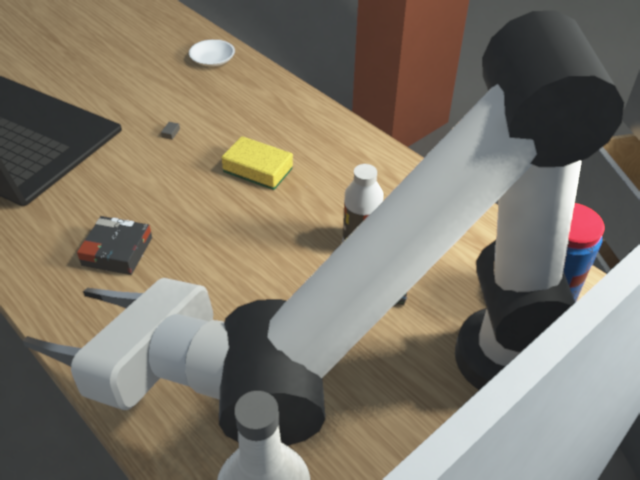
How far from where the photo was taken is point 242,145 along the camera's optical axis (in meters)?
1.133

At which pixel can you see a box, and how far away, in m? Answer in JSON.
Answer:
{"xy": [115, 245], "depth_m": 0.984}

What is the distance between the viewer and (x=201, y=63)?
4.345 feet

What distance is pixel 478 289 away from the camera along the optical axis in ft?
3.198

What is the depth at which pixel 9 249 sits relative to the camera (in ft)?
3.330

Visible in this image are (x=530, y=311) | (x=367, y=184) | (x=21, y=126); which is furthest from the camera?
(x=21, y=126)

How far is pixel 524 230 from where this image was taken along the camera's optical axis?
27.02 inches

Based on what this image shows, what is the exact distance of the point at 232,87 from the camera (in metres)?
1.300

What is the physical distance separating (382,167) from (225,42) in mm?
442

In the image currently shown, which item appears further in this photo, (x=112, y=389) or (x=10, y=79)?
(x=10, y=79)

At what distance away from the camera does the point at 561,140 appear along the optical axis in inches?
23.02

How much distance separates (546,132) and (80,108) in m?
0.890

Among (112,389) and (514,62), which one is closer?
(514,62)

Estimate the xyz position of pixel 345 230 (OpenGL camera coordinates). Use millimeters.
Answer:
(35, 13, -1000)

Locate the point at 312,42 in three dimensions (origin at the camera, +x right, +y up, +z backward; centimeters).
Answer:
(-3.0, 79.3, -289.6)

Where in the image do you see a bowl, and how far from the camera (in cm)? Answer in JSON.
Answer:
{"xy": [212, 52], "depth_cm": 137.3}

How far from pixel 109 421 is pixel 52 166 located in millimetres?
470

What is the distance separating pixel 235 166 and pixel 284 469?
64.2 cm

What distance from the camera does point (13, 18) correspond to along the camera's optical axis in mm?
1460
